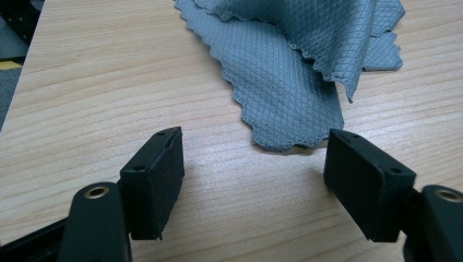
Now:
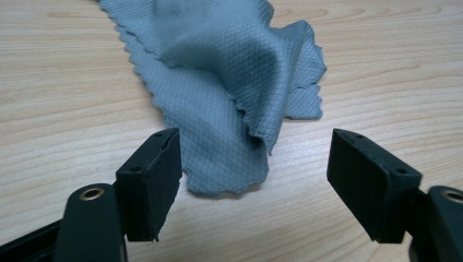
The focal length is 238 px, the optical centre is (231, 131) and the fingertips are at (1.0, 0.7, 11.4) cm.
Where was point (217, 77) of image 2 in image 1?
[276, 28]
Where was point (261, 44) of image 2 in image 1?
out of view
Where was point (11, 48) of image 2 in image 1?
[69, 13]
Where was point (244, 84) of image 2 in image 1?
[310, 30]
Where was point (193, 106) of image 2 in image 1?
[254, 56]
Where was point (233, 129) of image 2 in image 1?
[299, 79]
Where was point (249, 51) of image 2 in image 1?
out of view
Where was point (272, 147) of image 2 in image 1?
[352, 93]
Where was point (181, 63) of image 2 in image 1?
[236, 15]
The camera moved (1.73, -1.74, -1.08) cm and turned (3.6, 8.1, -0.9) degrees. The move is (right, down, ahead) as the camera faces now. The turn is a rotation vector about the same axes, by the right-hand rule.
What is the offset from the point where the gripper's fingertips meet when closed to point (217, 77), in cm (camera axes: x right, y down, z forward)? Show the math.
Match in image 1: (276, 28)
Lens distortion: small
With the camera's turn undone = (276, 28) rotated by (-3.6, -8.1, 0.9) degrees = (243, 47)
Parallax in y = 47 − 77 = -30 px
Pixels from centre = 47 − 131 = -84 px
Depth = (focal length × move down − pixels from centre × move ahead) / parallax = (238 × (-1.74) − (-84) × (-1.08)) / (-30) = (-414.12 − 90.72) / (-30) = -504.84 / (-30) = 16.8 cm
Right of the camera = (x − centre x) × depth / focal length = (217 − 231) × 16.8 / 238 = -1.0 cm
Down from the camera = (y − centre y) × depth / focal length = (77 − 131) × 16.8 / 238 = -3.8 cm
Offset = (right, down, depth) − fingertips = (-1.0, -3.8, 16.8) − (1.0, 0.7, 11.4) = (-2.0, -4.5, 5.4) cm
Between the fingers? no
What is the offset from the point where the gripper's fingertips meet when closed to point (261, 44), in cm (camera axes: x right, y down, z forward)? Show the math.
Match in image 1: out of view, so can't triangulate
Depth by eye ≈ 13.4 cm
Right of the camera = (x − centre x) × depth / focal length = (261 − 231) × 13.4 / 238 = 1.7 cm
Down from the camera = (y − centre y) × depth / focal length = (44 − 131) × 13.4 / 238 = -4.9 cm
Offset = (right, down, depth) − fingertips = (1.7, -4.9, 13.4) − (1.0, 0.7, 11.4) = (0.7, -5.6, 2.0) cm
Between the fingers? no
